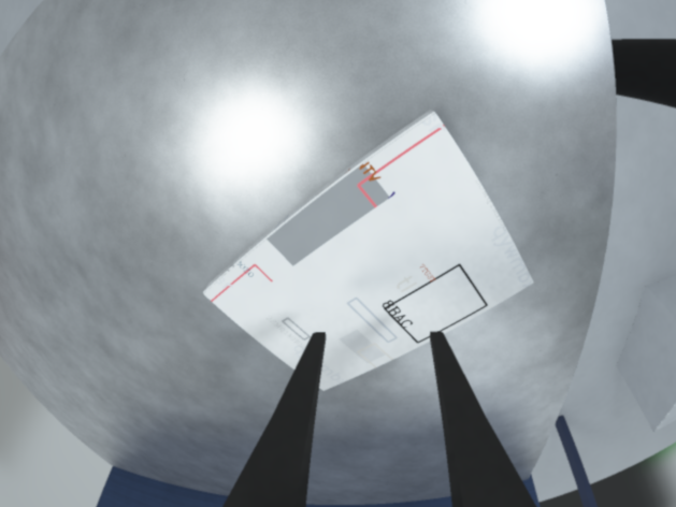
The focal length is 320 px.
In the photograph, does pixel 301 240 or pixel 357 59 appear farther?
pixel 301 240

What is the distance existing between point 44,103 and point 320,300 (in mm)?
267

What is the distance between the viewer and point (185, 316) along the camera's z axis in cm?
24.1

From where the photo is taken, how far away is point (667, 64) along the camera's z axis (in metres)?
0.165

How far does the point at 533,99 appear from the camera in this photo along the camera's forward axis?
0.442 feet

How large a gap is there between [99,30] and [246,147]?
5.54 inches

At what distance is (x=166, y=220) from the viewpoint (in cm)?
19.7

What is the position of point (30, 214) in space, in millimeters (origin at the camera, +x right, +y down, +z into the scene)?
(-300, -37, 210)

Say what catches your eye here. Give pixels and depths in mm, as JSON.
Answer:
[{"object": "book", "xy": [376, 259], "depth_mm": 182}]

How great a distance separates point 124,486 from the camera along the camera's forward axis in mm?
577

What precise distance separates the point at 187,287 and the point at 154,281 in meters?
0.032

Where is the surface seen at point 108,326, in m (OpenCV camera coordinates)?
(-0.238, 0.072, 0.266)

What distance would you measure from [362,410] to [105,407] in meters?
0.423

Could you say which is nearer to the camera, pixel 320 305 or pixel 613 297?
pixel 320 305

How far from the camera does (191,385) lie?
0.963 ft

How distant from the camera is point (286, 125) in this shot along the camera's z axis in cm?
16.0

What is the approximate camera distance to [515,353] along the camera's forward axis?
0.228 meters

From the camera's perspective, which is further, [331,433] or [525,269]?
[331,433]
